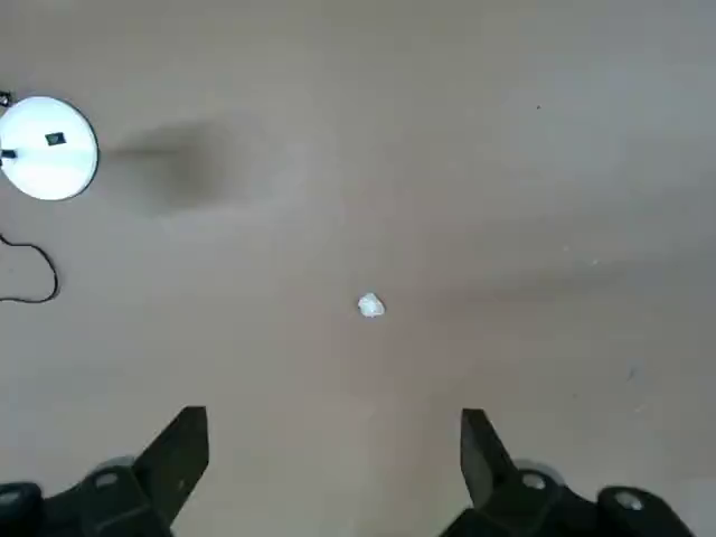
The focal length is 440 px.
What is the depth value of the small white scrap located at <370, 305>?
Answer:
Approximately 61.6 cm.
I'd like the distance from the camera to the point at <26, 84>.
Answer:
Approximately 59.4 cm.
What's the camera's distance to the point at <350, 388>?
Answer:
Approximately 64.2 cm.
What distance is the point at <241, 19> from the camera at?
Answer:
Approximately 56.6 cm.
